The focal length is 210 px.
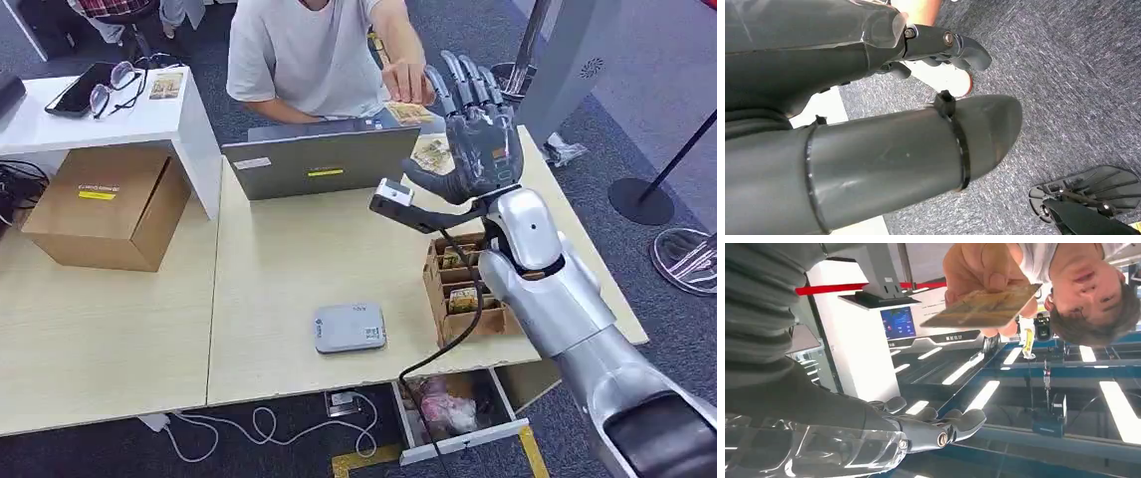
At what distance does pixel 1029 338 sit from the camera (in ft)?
5.993

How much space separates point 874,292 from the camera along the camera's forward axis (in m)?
1.371

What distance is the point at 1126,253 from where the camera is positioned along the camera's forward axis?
2.043 m

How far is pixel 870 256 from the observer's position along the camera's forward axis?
1.371 meters

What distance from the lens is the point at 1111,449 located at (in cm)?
182.7

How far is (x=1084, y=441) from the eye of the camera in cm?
194.8

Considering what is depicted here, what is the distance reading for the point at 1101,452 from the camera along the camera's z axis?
187.5 centimetres
